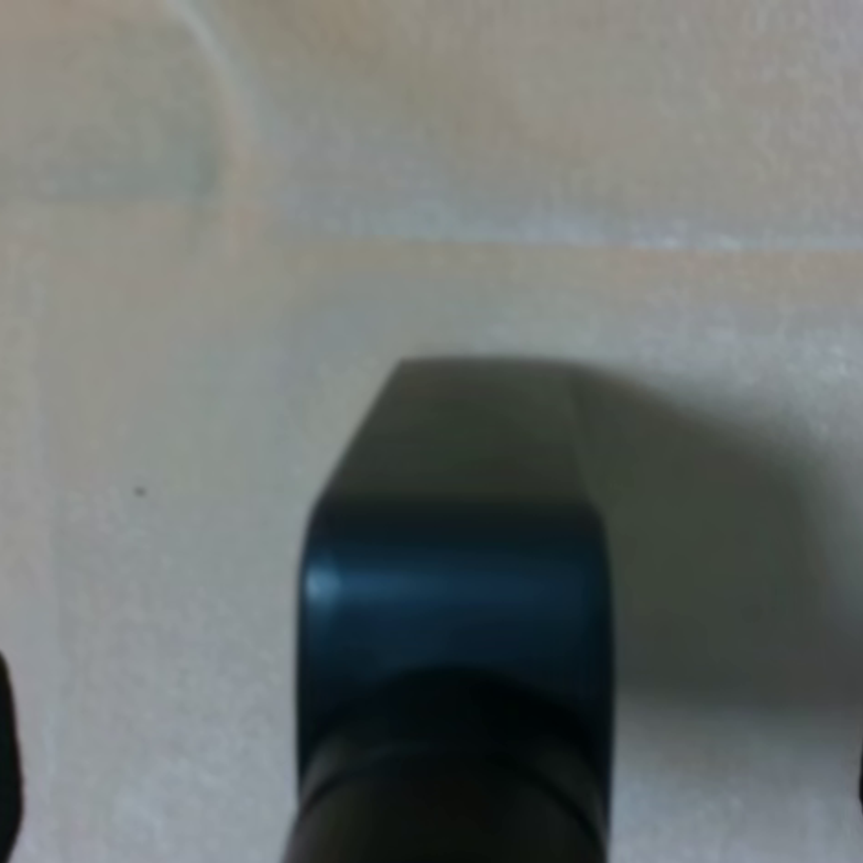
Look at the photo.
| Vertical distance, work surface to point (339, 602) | 10 cm |
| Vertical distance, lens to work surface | 21 cm |
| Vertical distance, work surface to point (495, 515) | 9 cm |
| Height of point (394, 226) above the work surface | 0 cm |
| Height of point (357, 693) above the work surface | 10 cm |
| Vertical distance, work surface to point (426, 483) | 9 cm |
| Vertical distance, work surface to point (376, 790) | 12 cm |
